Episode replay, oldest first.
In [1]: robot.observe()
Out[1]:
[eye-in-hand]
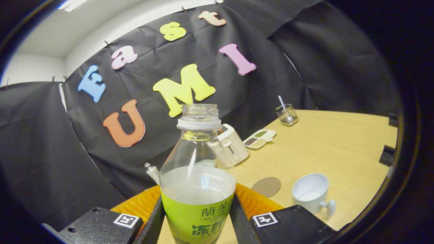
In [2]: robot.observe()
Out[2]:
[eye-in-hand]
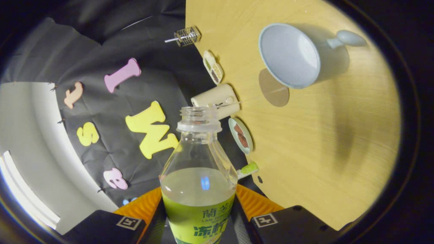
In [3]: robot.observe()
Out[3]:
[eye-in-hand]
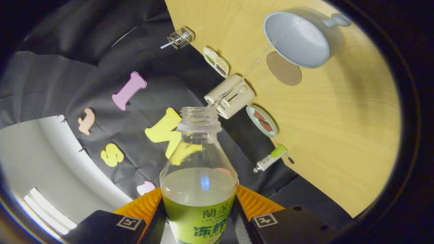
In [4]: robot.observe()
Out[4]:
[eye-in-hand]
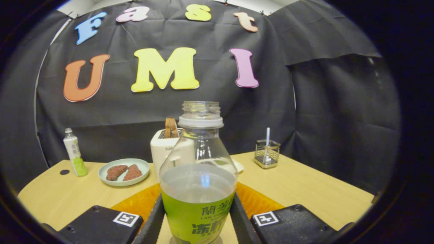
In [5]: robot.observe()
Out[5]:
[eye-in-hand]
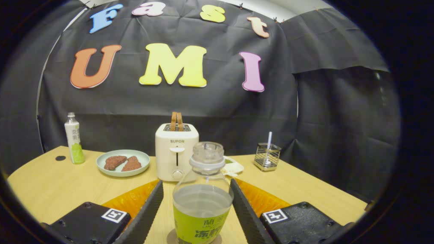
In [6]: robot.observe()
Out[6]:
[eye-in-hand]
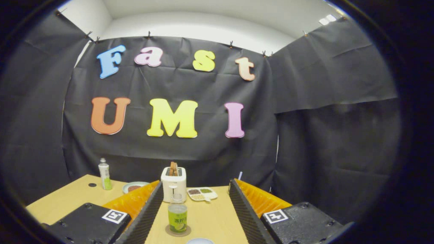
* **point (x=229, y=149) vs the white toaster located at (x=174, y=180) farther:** Point (x=229, y=149).
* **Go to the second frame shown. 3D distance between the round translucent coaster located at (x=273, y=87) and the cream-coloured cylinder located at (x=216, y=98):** 24.4 cm.
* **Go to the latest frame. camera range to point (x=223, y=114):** 102.1 cm.
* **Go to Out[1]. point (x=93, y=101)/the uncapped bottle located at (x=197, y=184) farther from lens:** Point (x=93, y=101).
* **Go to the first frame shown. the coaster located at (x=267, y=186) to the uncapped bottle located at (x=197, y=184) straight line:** 34.1 cm.
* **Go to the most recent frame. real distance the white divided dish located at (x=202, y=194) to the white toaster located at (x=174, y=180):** 22.1 cm.
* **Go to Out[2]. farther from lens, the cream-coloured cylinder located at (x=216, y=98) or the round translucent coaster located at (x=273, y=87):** The cream-coloured cylinder.
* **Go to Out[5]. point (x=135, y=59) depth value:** 52.5 cm.
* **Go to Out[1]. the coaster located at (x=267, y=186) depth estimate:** 33.1 cm.
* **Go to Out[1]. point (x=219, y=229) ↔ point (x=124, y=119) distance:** 90.9 cm.
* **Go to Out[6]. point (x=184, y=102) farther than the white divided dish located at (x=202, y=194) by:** 28.7 cm.
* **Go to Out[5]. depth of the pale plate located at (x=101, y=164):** 32.3 cm.
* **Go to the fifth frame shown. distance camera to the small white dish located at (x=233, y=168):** 47.1 cm.
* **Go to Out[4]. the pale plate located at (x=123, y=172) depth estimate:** 37.5 cm.
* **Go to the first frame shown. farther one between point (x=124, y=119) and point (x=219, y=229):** Point (x=124, y=119).
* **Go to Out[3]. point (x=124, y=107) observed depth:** 74.8 cm.
